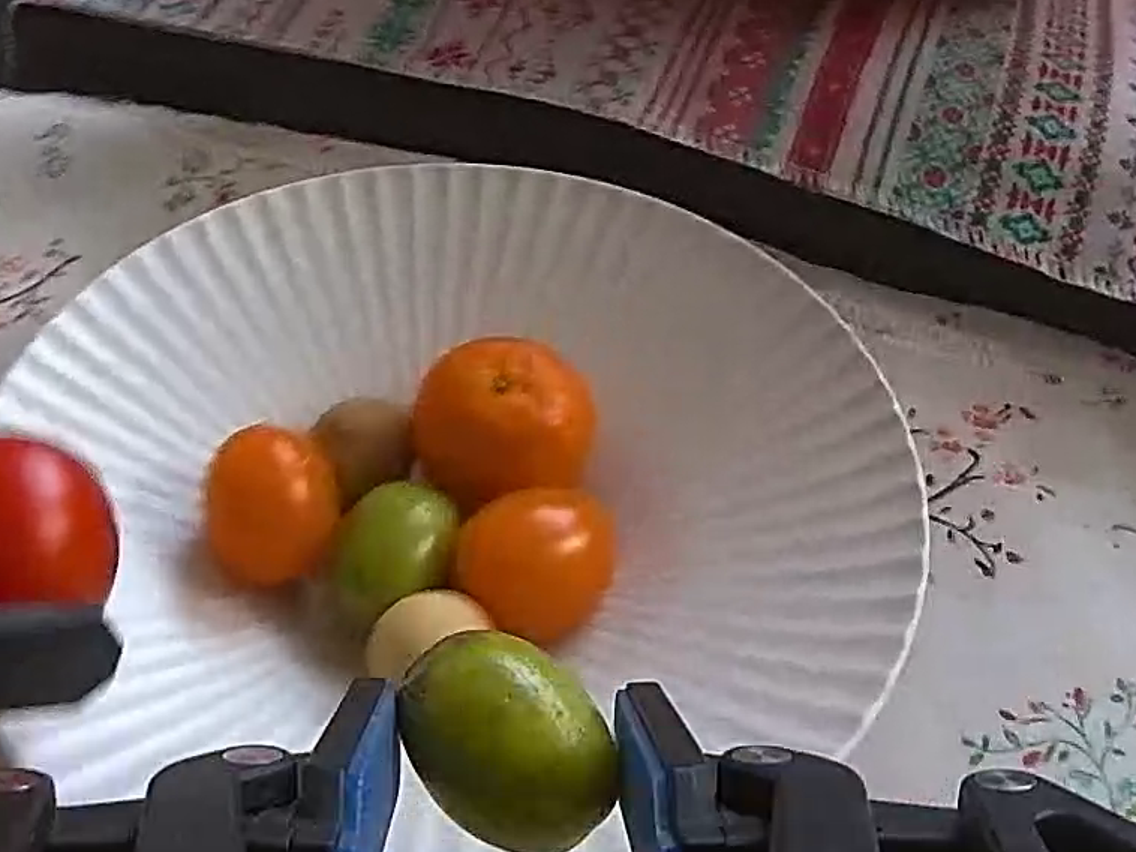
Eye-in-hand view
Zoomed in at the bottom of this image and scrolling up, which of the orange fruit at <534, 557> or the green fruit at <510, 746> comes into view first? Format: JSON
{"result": "the green fruit"}
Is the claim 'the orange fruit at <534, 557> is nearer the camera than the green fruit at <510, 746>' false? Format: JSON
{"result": "yes"}
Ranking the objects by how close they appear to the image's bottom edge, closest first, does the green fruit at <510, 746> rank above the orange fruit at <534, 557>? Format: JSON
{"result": "yes"}
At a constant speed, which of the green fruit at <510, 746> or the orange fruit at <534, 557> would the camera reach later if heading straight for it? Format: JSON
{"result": "the orange fruit"}
